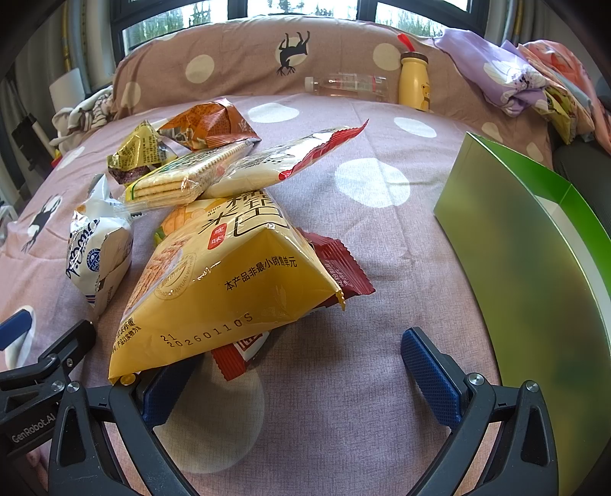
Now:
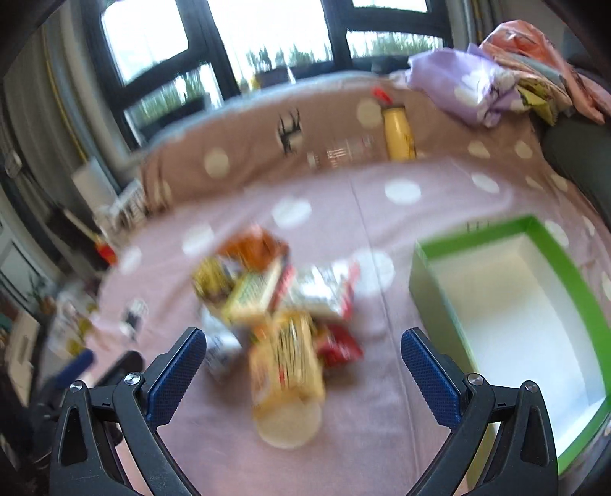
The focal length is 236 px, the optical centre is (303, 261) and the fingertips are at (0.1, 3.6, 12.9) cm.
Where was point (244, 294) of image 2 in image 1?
[173, 165]
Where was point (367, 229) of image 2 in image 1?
[372, 142]
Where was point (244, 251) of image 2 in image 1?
[196, 124]
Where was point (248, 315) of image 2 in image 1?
[163, 182]
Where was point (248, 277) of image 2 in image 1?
[191, 155]
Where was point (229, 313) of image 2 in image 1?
[136, 184]
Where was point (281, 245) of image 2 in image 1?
[250, 131]
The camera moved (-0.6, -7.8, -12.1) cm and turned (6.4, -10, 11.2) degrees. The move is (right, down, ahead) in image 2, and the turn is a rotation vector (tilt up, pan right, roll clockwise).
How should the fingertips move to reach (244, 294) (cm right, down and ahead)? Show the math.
Same point in image 1: (173, 165)
Lens distortion: too large to triangulate
Depth by eye ≈ 28.7 cm
Right of the camera ≈ -7.4 cm
Down from the camera ≈ 4.2 cm
Offset = (right, down, depth) − fingertips = (-7.4, 4.2, 28.7) − (0.1, 3.6, 12.9) = (-7.5, 0.6, 15.8) cm
Would closing now pinch that exact spot? no
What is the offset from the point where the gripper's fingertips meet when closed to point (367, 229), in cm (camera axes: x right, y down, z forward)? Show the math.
Same point in image 1: (372, 142)
Lens distortion: too large to triangulate
Depth by eye ≈ 36.2 cm
Right of the camera ≈ 10.2 cm
Down from the camera ≈ -5.1 cm
Offset = (right, down, depth) − fingertips = (10.2, -5.1, 36.2) − (0.1, 3.6, 12.9) = (10.1, -8.7, 23.3) cm
Would closing now pinch that exact spot? no
